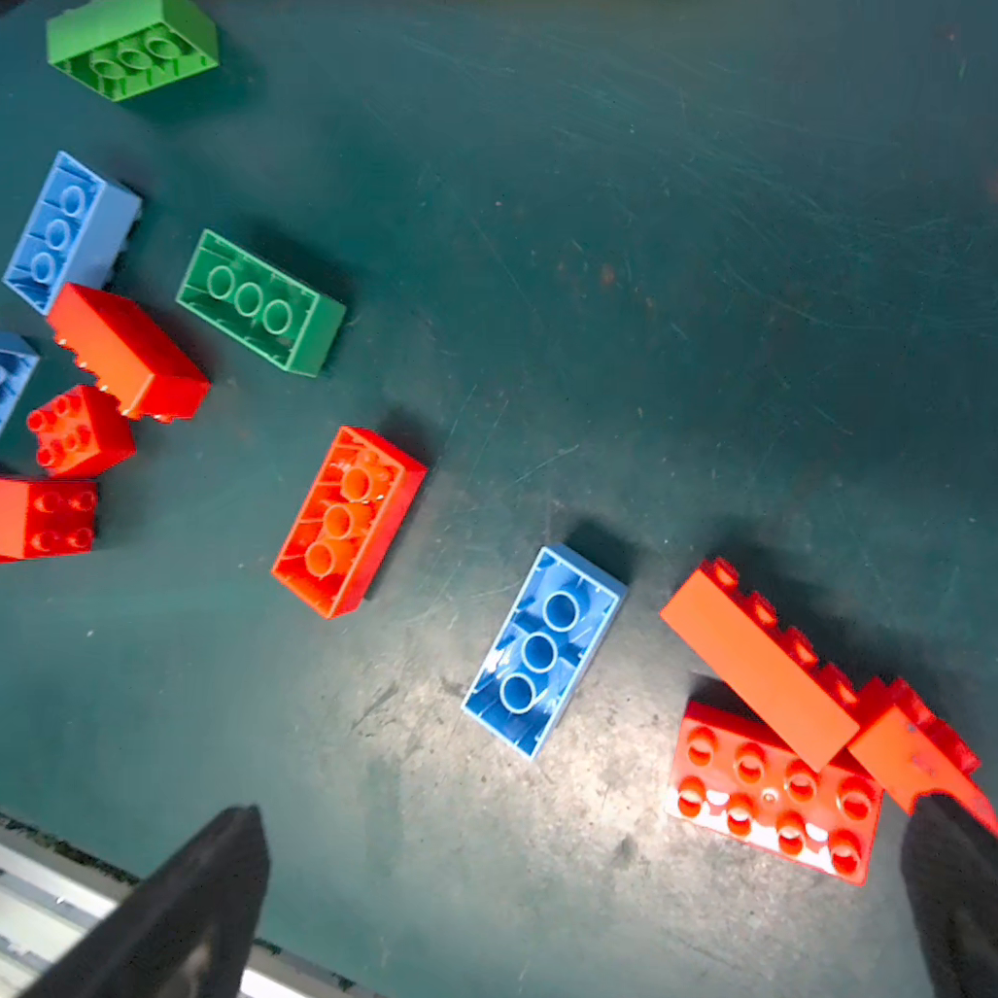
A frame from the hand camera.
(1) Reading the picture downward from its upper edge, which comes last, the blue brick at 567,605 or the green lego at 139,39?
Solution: the blue brick
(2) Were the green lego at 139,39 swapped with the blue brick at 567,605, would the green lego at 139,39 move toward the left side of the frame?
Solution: no
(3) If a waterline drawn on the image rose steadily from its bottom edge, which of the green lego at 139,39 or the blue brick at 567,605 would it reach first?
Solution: the blue brick
